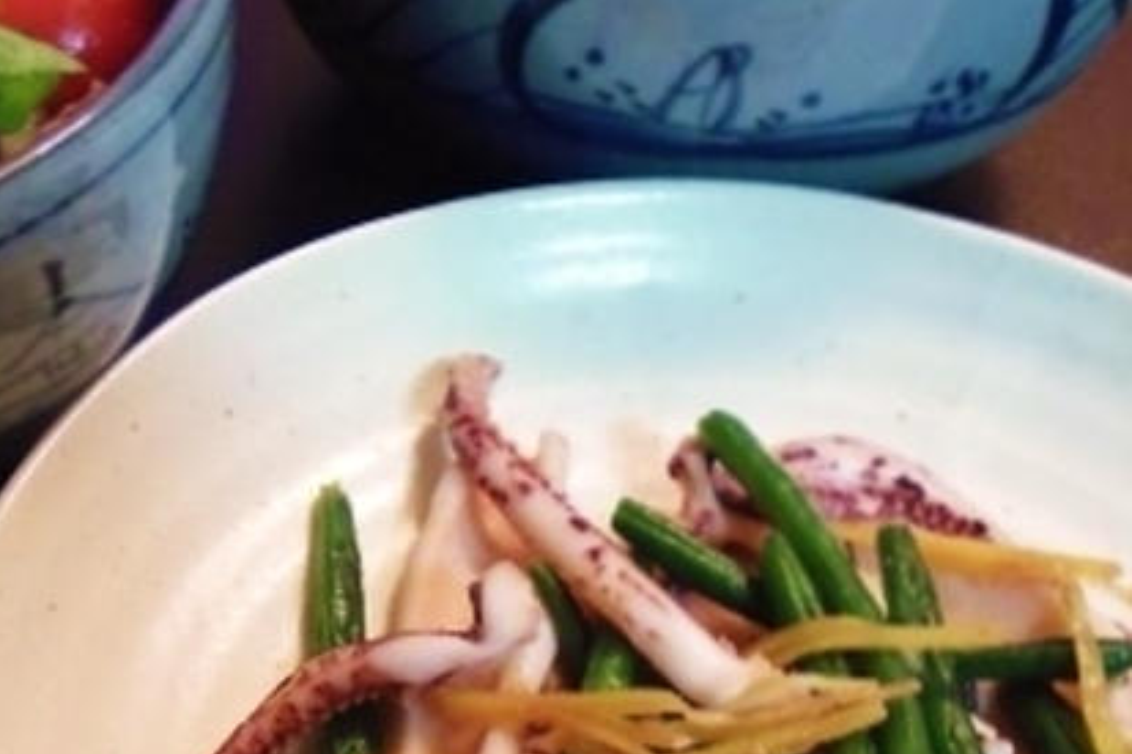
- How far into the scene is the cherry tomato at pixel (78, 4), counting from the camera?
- The cherry tomato at pixel (78, 4) has a depth from the camera of 0.504 meters.
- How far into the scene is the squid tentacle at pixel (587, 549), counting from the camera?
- The squid tentacle at pixel (587, 549) has a depth from the camera of 0.469 meters.
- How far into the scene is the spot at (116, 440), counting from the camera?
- The spot at (116, 440) has a depth from the camera of 0.479 meters.
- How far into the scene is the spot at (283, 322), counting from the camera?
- The spot at (283, 322) has a depth from the camera of 0.505 meters.
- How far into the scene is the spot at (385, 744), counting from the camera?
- The spot at (385, 744) has a depth from the camera of 0.459 meters.
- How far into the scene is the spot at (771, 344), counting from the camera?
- The spot at (771, 344) has a depth from the camera of 0.521 meters.
